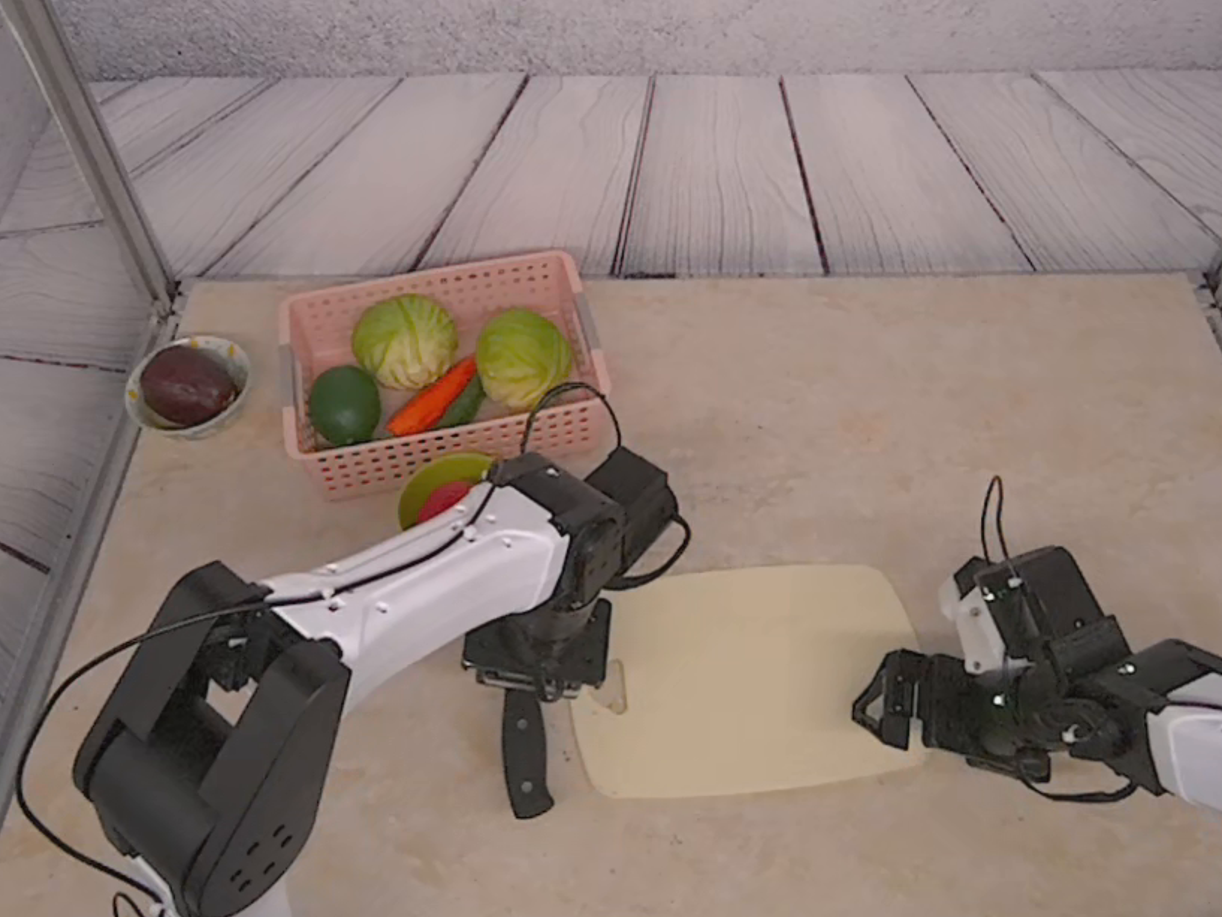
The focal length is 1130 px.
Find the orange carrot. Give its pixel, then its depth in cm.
(436, 395), 111.1 cm
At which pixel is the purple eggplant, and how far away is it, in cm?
(183, 385), 106.8 cm
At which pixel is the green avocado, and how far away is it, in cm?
(343, 406), 107.0 cm
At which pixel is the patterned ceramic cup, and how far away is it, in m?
(186, 386), 1.065 m
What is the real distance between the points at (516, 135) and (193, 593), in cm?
72.0
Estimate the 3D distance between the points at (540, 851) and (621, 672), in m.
0.154
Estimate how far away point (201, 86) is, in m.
1.086
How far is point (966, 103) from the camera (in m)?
1.100
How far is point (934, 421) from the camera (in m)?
1.117
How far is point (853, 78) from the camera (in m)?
1.079
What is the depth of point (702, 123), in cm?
111.7
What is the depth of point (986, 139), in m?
1.138
